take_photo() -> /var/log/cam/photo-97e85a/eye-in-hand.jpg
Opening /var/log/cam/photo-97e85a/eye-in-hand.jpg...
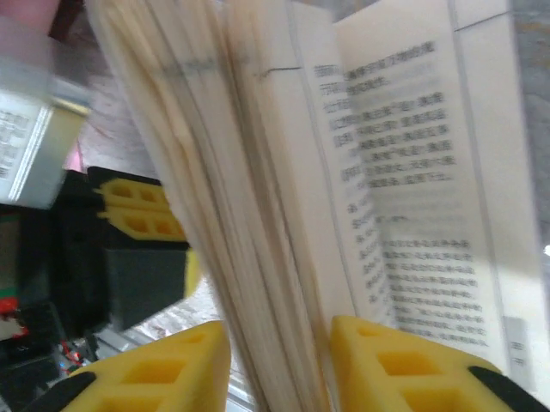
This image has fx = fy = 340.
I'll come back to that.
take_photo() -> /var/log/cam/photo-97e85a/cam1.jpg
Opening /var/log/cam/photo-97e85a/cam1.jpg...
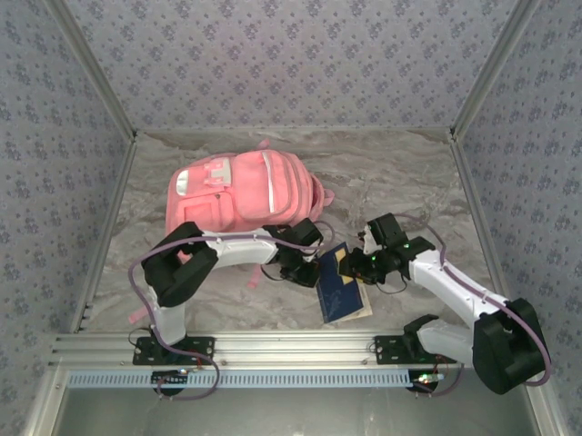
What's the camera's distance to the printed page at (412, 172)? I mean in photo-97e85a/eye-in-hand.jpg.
11.7 cm
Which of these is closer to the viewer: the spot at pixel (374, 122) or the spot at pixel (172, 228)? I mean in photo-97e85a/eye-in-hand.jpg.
the spot at pixel (374, 122)
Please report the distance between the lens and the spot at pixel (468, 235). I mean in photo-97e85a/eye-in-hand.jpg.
11.3 cm
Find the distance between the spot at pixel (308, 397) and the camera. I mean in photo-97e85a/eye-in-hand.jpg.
8.7 cm
